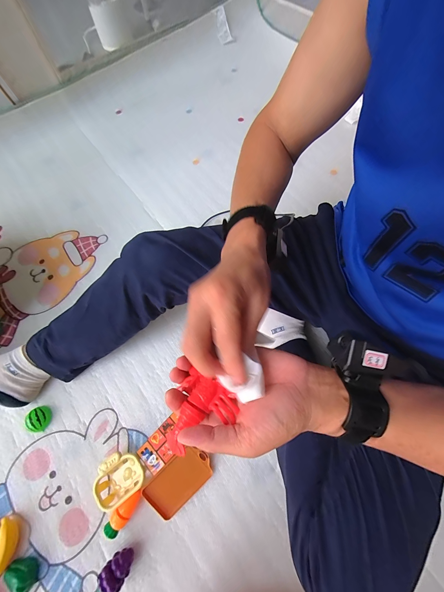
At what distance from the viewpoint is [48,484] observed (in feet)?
1.551

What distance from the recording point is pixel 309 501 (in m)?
0.318

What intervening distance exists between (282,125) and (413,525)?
0.530m

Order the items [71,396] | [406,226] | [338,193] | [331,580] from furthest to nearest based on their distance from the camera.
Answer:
[338,193]
[71,396]
[331,580]
[406,226]

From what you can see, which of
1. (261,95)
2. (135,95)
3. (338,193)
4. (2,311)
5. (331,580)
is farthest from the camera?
(261,95)

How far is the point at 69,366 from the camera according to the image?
0.501 metres

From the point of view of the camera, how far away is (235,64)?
1048 millimetres

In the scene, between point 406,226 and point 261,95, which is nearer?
point 406,226

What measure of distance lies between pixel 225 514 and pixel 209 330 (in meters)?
0.446

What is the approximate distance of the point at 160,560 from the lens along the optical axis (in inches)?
16.81

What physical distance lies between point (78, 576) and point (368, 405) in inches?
23.46

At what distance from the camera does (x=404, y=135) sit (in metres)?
0.212

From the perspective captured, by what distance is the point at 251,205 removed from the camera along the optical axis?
11.78 inches

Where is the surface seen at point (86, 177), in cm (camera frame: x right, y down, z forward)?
(-54.9, -47.8, 95.4)

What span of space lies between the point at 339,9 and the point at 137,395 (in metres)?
0.649

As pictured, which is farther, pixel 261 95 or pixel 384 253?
pixel 261 95

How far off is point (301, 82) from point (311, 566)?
1.891 feet

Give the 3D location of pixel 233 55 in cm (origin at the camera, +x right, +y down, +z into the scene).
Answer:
(5.0, -107.1, 104.9)

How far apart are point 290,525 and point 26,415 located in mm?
552

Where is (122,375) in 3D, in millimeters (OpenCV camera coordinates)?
(-228, 183, 542)

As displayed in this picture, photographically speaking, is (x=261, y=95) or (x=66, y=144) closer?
(x=66, y=144)

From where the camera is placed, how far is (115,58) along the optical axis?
0.920m

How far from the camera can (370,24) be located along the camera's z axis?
20.0cm
